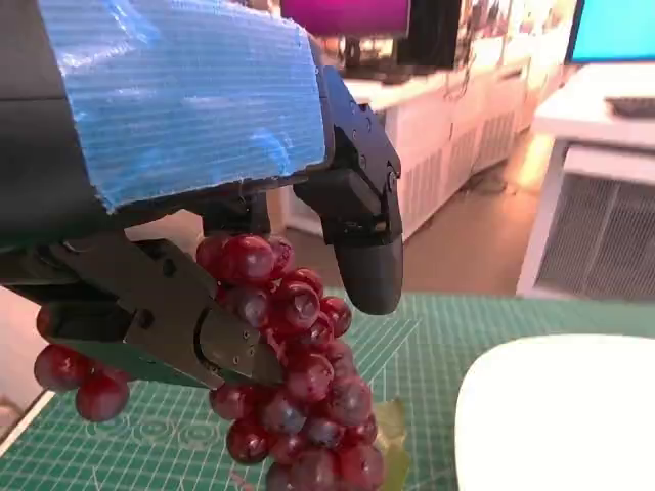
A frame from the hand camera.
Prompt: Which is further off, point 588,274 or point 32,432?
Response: point 588,274

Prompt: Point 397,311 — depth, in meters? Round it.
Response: 0.4

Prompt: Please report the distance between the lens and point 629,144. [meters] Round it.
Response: 0.9

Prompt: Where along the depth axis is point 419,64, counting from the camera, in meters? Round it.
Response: 1.8

